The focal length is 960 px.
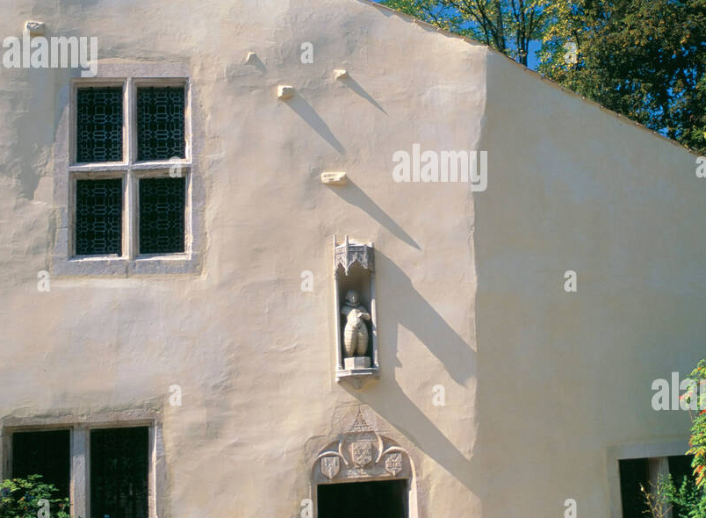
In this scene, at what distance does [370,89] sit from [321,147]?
0.91 meters

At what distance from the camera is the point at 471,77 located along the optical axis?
37.1 ft

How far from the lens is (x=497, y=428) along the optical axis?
1078cm

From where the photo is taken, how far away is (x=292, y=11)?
11.2 m

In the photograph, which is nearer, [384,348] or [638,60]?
[384,348]

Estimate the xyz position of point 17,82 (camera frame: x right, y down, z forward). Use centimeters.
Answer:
(-365, -194, 1078)

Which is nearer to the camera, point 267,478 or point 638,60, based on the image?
point 267,478

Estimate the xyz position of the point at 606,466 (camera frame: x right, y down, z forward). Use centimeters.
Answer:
(301, 247, 1134)

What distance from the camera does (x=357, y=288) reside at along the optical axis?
10868 mm

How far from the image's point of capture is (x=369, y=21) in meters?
11.3

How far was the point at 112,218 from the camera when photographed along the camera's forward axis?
10.9 metres

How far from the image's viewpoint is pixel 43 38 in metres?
10.9

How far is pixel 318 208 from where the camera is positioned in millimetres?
10940

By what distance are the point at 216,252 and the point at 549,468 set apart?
4.49m

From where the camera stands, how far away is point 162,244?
1090 cm

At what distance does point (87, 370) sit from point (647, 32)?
51.3 ft

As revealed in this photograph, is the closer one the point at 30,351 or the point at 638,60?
the point at 30,351

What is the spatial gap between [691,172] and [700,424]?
3.59 metres

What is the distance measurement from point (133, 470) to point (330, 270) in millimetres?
2938

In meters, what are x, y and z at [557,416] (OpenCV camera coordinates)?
(2.37, 1.83, 11.12)

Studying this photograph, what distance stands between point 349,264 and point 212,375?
1.86 meters
